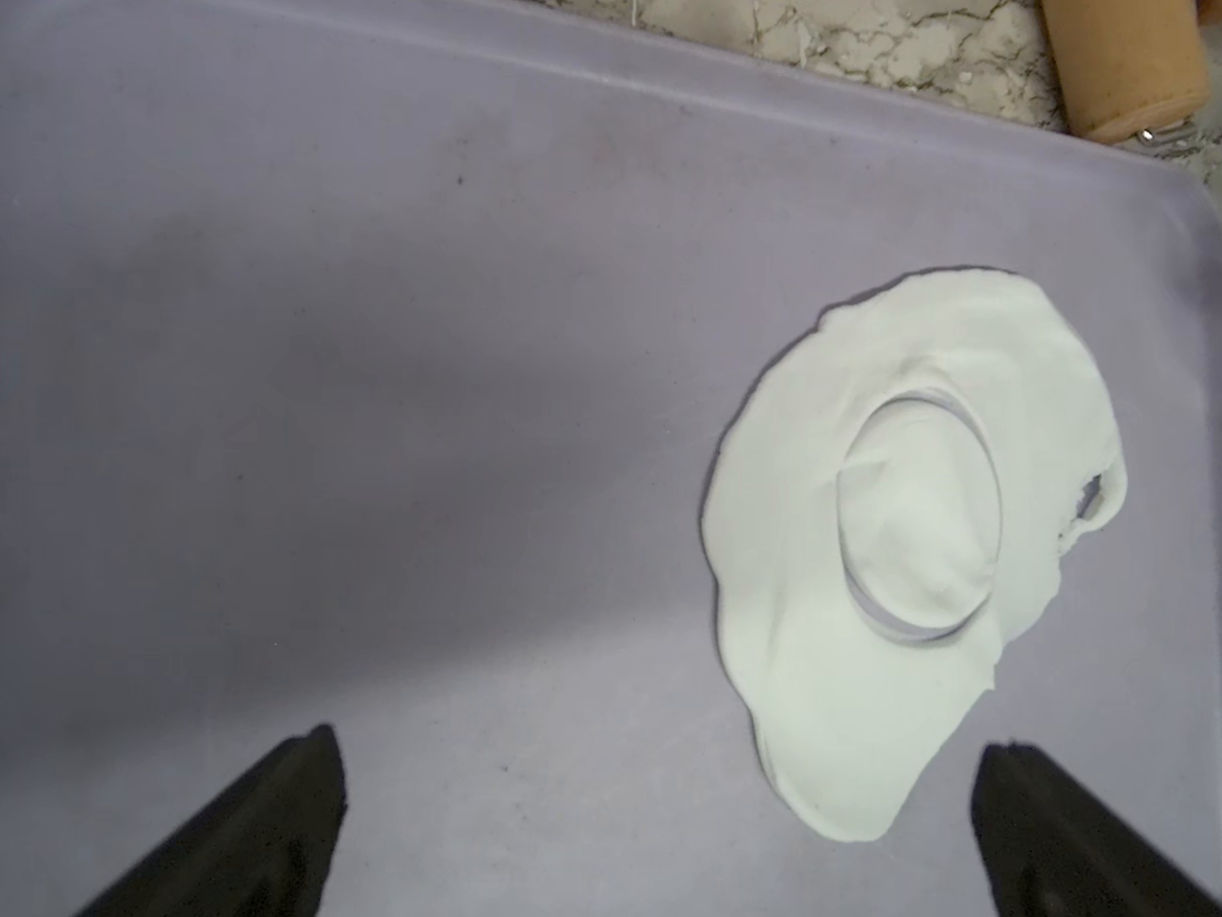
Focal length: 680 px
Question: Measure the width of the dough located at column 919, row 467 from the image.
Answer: 6.4 inches

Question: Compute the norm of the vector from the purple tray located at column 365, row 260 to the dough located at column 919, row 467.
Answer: 6.5 inches

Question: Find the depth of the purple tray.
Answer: 6.2 inches

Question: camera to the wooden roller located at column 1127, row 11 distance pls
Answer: 8.8 inches

